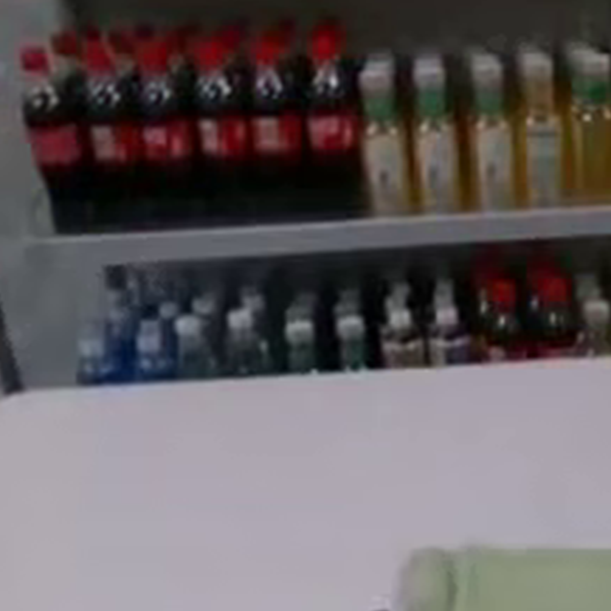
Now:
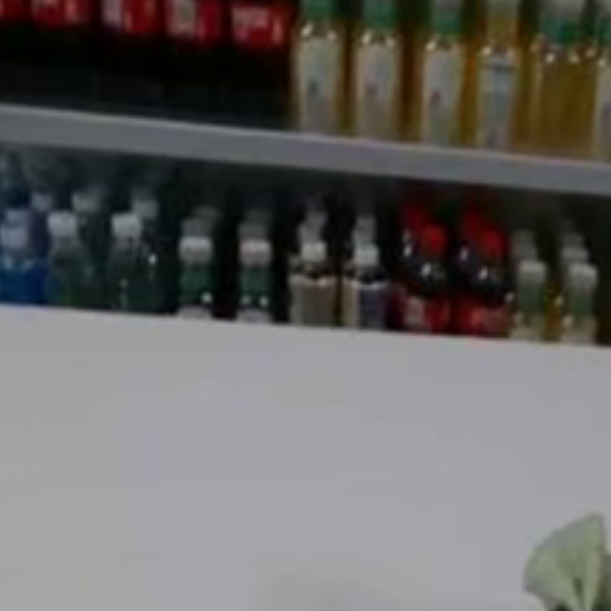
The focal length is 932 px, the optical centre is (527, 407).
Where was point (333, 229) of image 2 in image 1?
[416, 297]
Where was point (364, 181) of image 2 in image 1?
[438, 251]
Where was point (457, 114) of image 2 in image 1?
[511, 180]
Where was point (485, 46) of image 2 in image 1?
[528, 117]
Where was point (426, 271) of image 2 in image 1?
[501, 323]
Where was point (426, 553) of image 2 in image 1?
[489, 517]
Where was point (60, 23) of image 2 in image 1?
[169, 159]
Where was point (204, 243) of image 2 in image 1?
[306, 325]
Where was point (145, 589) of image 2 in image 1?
[289, 559]
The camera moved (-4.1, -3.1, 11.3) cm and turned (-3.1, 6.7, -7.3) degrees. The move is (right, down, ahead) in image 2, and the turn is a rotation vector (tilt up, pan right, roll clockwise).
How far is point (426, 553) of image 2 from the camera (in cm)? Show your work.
In image 1: (489, 517)
Lens distortion: small
Corrected for the turn = (489, 517) rotated by (3.1, -6.7, 7.3) degrees = (369, 455)
Parallax in y = 455 - 553 = -98 px
Pixels from centre = 455 - 407 = 48 px
Depth = (focal length * move down - pixels from centre * move ahead) / parallax = (932 * (-3.1) - 48 * 11.3) / (-98) = (-2889.2 - 542.4) / (-98) = -3431.6 / (-98) = 35.0 cm
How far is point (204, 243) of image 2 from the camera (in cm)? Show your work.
In image 1: (306, 325)
Lens distortion: small
Corrected for the turn = (306, 325) rotated by (3.1, -6.7, 7.3) degrees = (201, 234)
Parallax in y = 234 - 243 = -9 px, too small to triangulate
Depth ~ 115.6 cm
